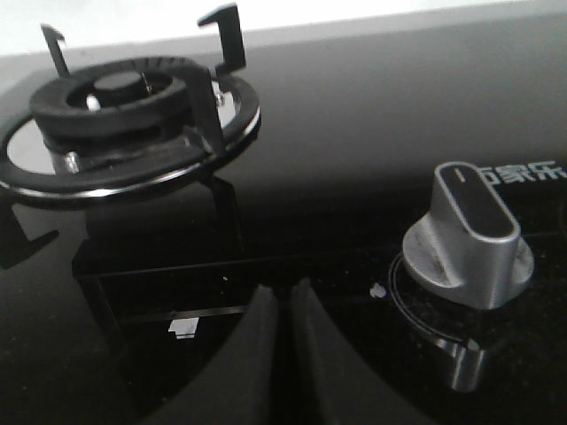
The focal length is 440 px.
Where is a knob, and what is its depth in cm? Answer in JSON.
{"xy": [467, 254], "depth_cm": 13.0}
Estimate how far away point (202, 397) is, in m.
0.066
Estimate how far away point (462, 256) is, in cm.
13.2
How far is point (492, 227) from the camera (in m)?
0.126
